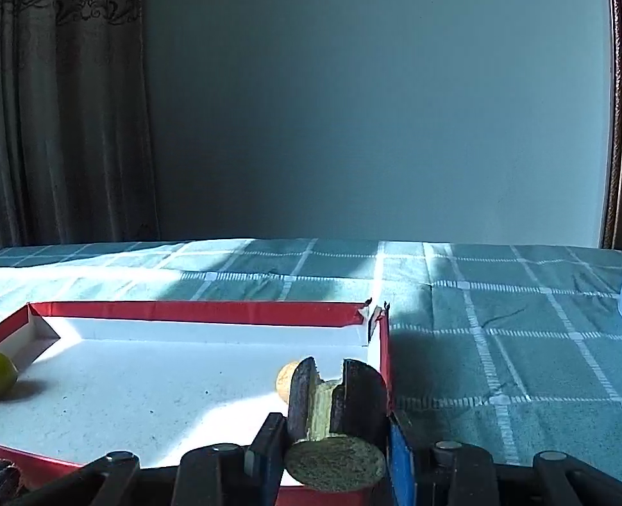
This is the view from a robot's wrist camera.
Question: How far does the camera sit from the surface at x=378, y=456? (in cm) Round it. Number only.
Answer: 12

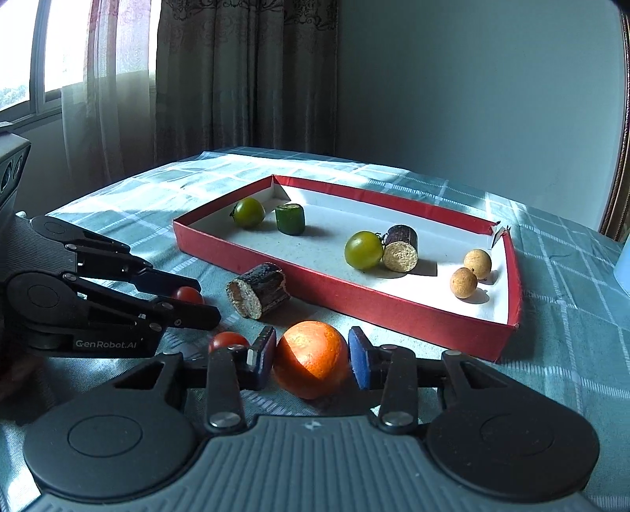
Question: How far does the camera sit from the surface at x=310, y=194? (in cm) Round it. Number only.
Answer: 40

